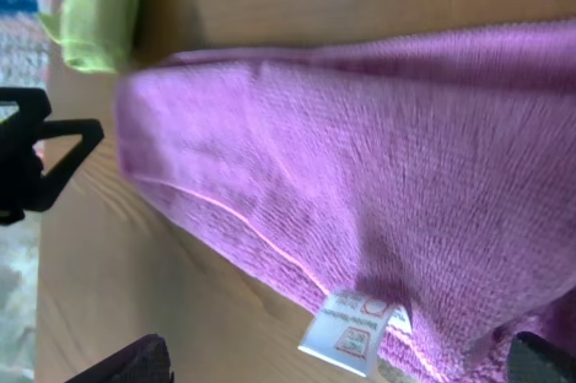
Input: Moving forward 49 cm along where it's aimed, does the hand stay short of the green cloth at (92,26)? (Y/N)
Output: N
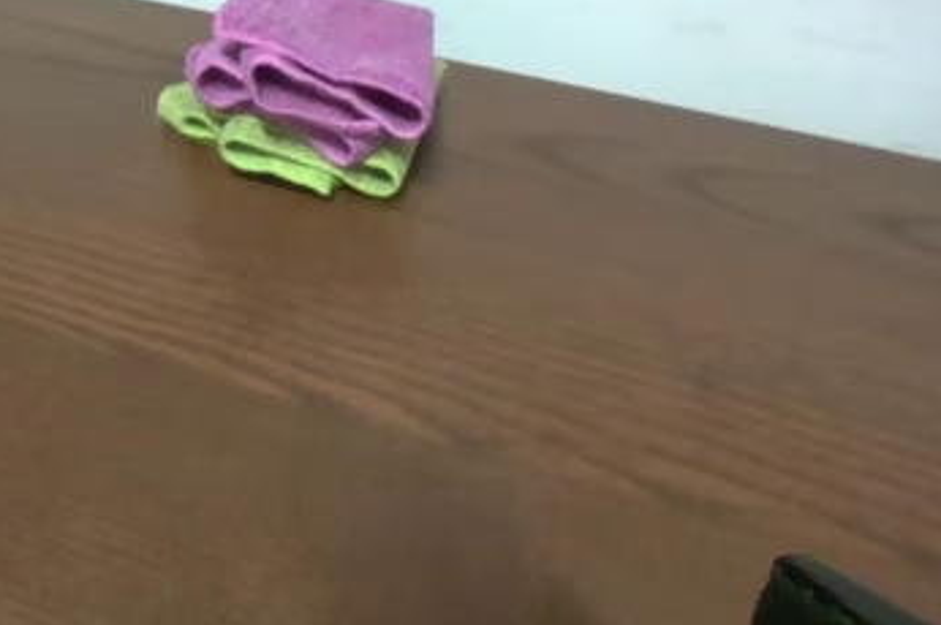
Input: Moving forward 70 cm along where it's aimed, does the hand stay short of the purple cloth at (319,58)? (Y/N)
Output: N
